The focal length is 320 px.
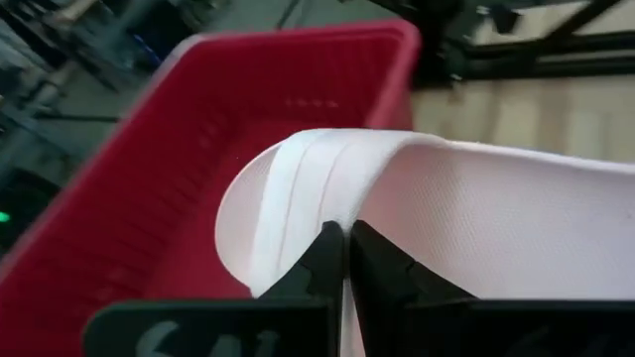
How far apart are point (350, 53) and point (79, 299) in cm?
56.5

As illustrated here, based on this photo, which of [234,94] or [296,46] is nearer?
[296,46]

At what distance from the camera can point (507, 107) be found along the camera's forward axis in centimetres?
51.6

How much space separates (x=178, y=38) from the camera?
3.194 m

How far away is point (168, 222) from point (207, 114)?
0.750 ft

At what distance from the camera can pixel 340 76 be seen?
1.699ft

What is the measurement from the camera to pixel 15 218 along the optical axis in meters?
2.211

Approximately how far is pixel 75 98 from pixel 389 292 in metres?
4.940

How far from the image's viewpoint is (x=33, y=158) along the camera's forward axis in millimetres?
2409

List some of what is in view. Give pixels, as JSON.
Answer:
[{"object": "pink slide", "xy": [417, 218]}]

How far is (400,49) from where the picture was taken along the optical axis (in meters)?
0.395

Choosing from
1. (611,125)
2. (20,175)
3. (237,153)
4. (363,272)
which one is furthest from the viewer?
(20,175)

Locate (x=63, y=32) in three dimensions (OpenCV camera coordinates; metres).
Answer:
(-2.335, -1.359, 2.890)

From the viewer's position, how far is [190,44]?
601 millimetres

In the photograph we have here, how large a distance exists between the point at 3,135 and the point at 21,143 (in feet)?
0.597

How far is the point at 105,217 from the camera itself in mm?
518

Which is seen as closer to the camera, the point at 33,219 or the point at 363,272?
the point at 363,272

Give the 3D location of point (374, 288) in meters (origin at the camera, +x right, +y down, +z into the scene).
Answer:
(0.012, 0.024, 0.073)
